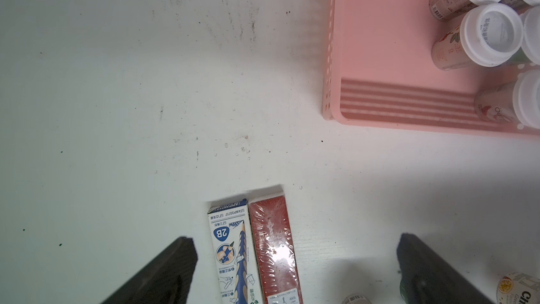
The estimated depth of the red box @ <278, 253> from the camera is 27 centimetres.
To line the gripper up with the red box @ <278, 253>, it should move 3 centimetres to the left and 17 centimetres down.
